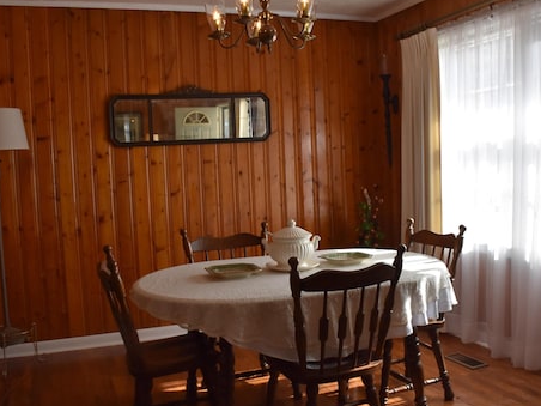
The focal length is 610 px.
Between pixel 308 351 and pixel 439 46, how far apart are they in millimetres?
2642

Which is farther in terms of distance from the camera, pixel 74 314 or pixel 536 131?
pixel 74 314

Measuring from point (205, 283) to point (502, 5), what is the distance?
8.10 ft

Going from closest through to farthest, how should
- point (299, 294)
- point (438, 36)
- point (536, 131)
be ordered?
point (299, 294) → point (536, 131) → point (438, 36)

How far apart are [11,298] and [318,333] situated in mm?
2723

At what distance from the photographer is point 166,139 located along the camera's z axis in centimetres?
447

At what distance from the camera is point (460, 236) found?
3.08 m

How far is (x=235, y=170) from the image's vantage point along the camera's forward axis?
4656 mm

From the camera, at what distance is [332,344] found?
8.14 feet

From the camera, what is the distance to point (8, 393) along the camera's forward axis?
355 centimetres

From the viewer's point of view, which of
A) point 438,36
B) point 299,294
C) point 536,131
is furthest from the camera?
point 438,36

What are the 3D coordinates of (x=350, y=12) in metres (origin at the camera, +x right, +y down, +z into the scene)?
(0.63, -1.51, 4.82)

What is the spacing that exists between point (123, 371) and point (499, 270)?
2.44m

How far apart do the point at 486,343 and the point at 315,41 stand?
102 inches

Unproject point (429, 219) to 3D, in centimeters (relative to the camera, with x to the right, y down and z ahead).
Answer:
(114, 12, 435)

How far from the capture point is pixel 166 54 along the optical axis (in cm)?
446

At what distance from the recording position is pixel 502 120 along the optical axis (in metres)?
3.74

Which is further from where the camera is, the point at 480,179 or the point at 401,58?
the point at 401,58

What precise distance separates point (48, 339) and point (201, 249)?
157cm

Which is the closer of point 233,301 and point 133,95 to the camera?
point 233,301

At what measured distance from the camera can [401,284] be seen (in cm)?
260

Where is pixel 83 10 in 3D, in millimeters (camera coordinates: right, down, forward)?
(-1303, -1341, 4277)

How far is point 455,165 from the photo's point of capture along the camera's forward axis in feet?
13.7
